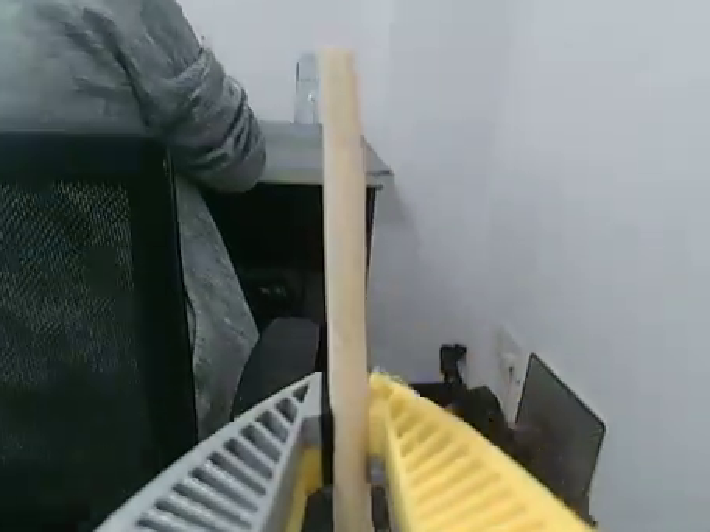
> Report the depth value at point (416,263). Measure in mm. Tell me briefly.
The distance from the camera to point (416,263) is 1459 millimeters.
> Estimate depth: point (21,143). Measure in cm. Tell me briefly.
From where the picture was taken, point (21,143) is about 43.0 centimeters away.
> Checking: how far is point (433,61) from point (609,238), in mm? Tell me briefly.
Point (609,238) lies at a distance from point (433,61) of about 512 millimeters.
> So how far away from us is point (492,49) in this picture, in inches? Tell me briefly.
From the lens, point (492,49) is about 50.8 inches away.
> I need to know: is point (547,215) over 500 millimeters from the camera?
yes
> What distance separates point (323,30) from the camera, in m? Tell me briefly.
The distance between the lens and point (323,30) is 1.379 meters.
